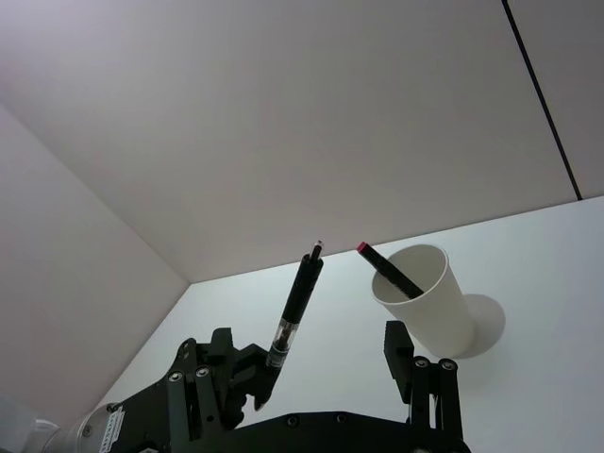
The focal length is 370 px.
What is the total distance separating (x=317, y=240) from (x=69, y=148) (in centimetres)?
61.3

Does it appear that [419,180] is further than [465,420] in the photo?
Yes

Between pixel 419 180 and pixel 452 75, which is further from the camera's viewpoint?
pixel 419 180

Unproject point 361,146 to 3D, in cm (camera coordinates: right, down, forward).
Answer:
(9.2, -11.9, 55.1)

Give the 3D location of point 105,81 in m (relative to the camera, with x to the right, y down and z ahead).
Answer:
(-0.346, -0.258, 0.655)

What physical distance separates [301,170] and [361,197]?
0.111m

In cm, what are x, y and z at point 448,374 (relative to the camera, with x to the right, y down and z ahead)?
(5.8, 5.8, 14.4)

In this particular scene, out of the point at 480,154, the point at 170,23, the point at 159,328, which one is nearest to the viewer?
the point at 480,154

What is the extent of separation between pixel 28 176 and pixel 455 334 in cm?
90.7

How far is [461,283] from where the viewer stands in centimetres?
49.6

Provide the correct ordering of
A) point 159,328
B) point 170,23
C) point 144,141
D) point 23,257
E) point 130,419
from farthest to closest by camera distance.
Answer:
point 159,328, point 23,257, point 144,141, point 170,23, point 130,419

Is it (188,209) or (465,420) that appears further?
(188,209)

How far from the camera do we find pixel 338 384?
19.64 inches

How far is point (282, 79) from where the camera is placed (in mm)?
527

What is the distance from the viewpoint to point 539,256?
1.479ft

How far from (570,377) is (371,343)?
233 mm

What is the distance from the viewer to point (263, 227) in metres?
0.769

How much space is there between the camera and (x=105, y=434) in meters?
0.256

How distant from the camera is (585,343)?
35.0cm

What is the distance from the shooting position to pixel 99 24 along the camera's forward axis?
22.55 inches

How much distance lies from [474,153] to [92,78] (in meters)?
0.648

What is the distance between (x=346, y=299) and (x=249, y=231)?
0.918ft

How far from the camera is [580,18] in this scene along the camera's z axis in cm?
35.5
